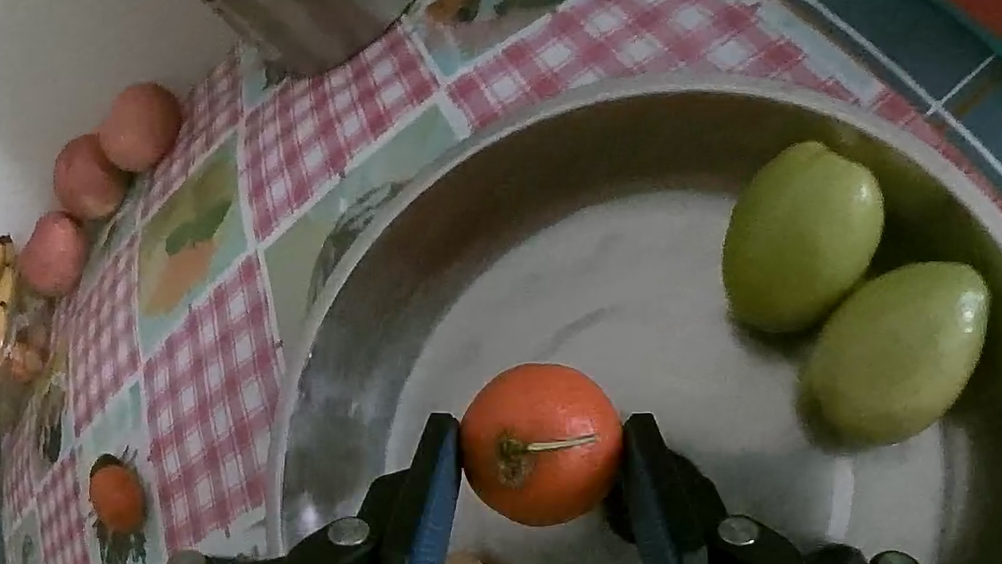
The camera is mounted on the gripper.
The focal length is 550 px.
Which direction on screen, down or up, brings the orange fruit at (540, 434) to the bowl at (570, 233)? up
Would a 0.84 inches gap between the fingers be too small for the orange fruit at (540, 434)? yes
What is the depth of the orange fruit at (540, 434) relative to the bowl at (570, 233), as seen from the camera: closer or farther? closer
